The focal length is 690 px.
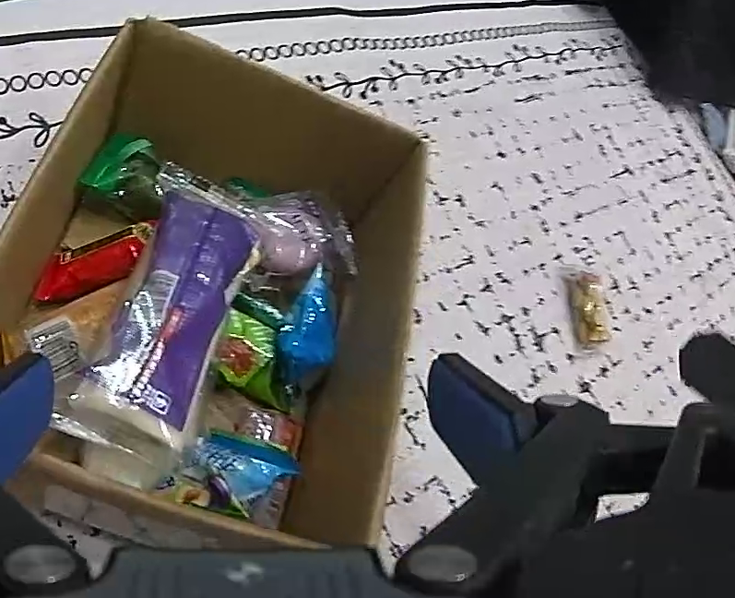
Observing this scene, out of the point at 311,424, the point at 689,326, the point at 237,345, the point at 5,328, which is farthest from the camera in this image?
the point at 689,326

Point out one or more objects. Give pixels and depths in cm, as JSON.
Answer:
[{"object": "small yellow snack packet", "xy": [588, 305], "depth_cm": 42.7}, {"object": "open brown cardboard box", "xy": [341, 460], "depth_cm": 26.0}]

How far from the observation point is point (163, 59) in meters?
0.28

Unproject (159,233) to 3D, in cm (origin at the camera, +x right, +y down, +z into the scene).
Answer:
(-7.9, -2.4, 25.1)

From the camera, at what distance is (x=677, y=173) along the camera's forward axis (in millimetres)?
570

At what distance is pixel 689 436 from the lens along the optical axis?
0.09 meters

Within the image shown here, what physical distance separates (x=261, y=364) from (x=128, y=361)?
0.07m

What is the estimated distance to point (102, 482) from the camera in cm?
18.8

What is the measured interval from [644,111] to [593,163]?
12.7 cm

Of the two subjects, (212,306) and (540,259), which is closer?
(212,306)

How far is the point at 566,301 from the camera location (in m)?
0.44

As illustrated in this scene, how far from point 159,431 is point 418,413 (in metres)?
0.17

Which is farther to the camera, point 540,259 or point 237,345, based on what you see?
point 540,259

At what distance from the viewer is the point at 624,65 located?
608 mm

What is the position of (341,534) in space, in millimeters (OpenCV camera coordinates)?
(-7, 83, 233)

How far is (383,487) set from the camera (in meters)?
0.23

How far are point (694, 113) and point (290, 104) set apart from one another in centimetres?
52.5

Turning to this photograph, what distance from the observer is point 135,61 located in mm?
283
